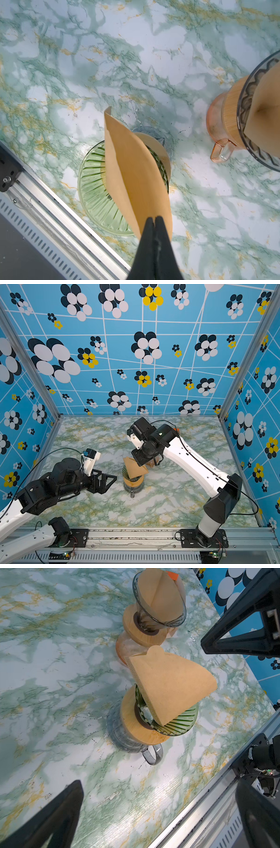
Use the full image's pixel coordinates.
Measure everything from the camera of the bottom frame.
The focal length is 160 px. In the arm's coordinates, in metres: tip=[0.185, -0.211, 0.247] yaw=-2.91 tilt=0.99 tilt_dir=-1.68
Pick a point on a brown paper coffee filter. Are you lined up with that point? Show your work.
Brown paper coffee filter: at (170, 689)
Spot straight below the gripper: (98, 781)
Error right in the picture ~ 0.036 m
Error up in the picture ~ 0.089 m
Picture right, in the arm's axes = (cos(yaw), sin(yaw)) = (cos(-2.91), sin(-2.91)) = (-0.973, -0.230)
Picture up, in the arm's axes = (-sin(yaw), cos(yaw)) = (0.230, -0.973)
Move = error right * picture right + error up * picture up = 0.036 * (-0.973, -0.230) + 0.089 * (0.230, -0.973) = (-0.015, -0.095) m
New position = tip + move = (0.185, -0.211) + (-0.015, -0.095) = (0.170, -0.306) m
Distance to move = sqrt((-0.015)**2 + (-0.095)**2) = 0.096 m
Lined up (within 0.02 m)? 0.096 >= 0.02, so no
